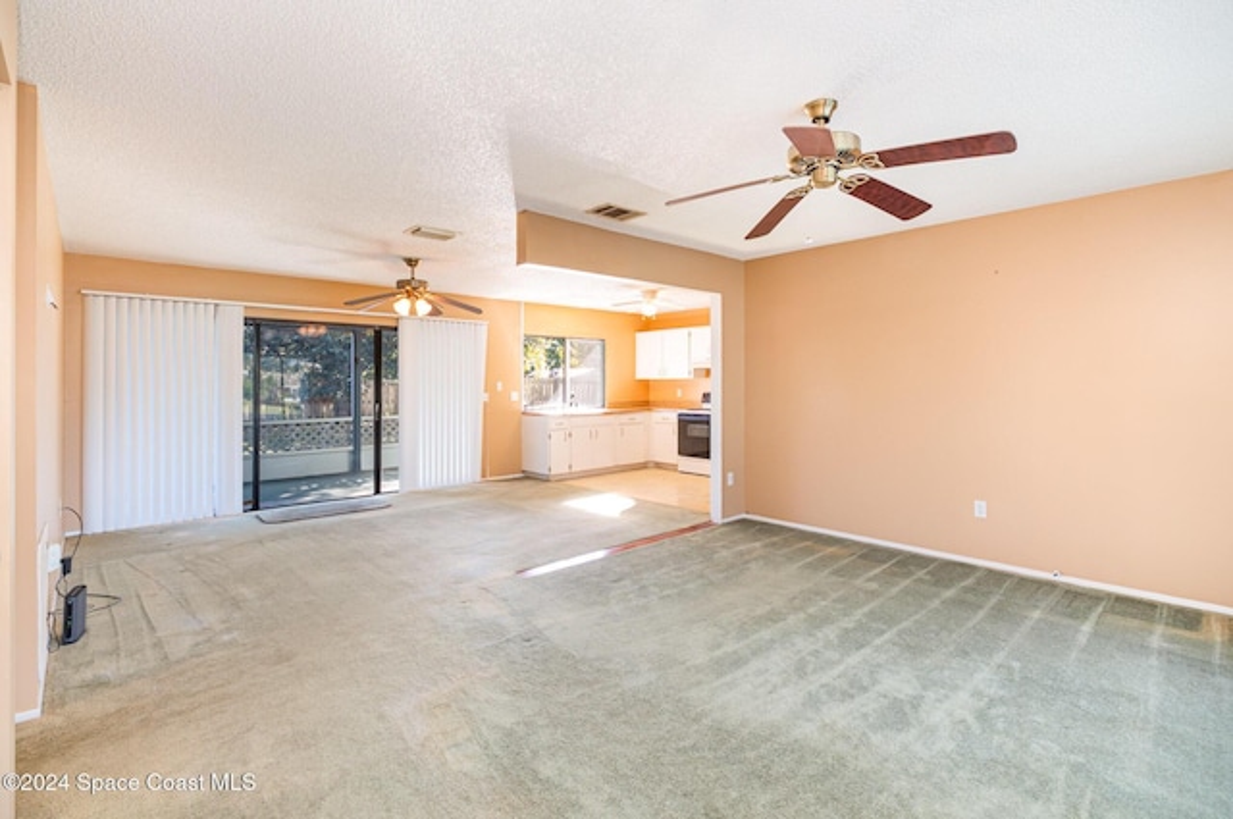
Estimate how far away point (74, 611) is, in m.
3.01
